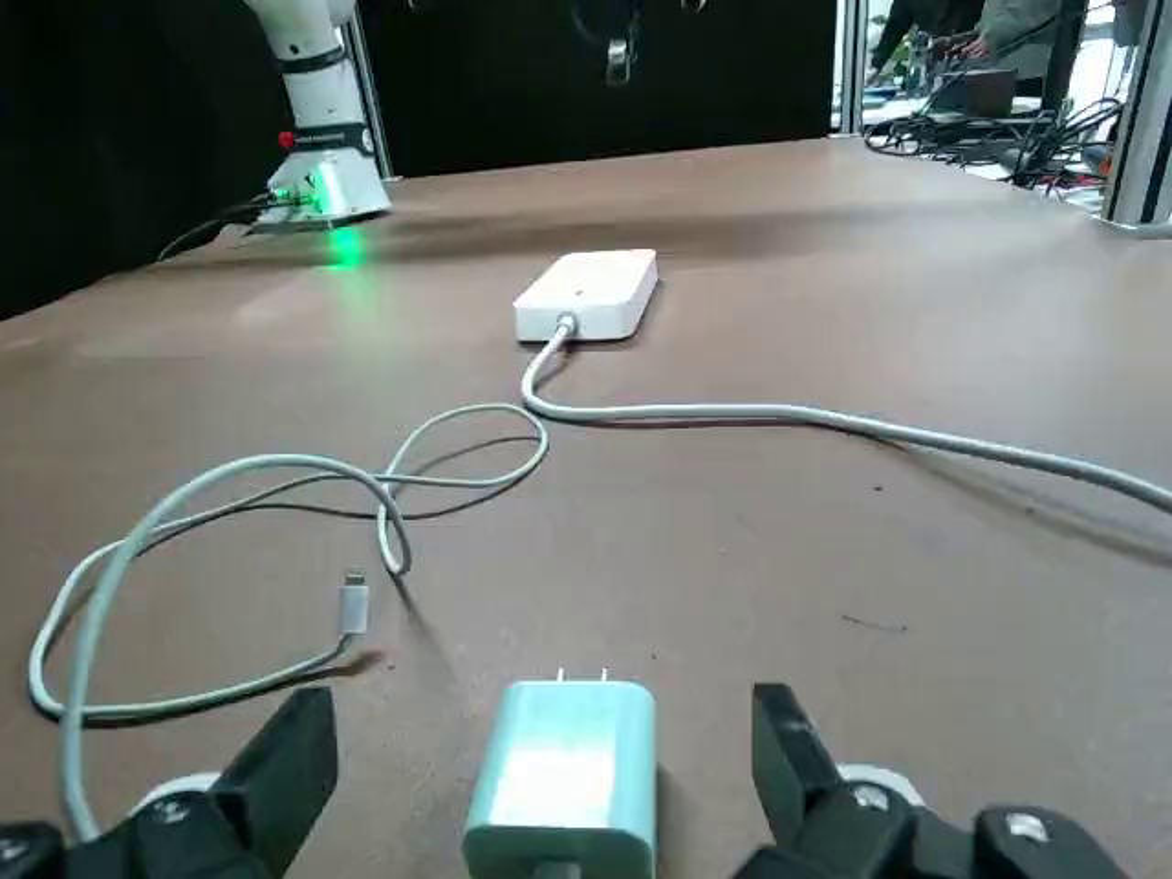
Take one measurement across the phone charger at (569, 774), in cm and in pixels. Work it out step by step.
True span ~ 4.2 cm
Opposite edges: (478, 774), (656, 774)
Span in pixels = 656 - 478 = 178 px
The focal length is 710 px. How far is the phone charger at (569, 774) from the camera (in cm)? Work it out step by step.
Distance = focal length * true span / span in pixels = 710 * 4.2 / 178 = 16.8 cm
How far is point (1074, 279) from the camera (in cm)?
53.6
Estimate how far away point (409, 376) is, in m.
0.483
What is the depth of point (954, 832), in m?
0.096
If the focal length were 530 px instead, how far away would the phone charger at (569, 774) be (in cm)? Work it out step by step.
Distance = focal length * true span / span in pixels = 530 * 4.2 / 178 = 12.5 cm
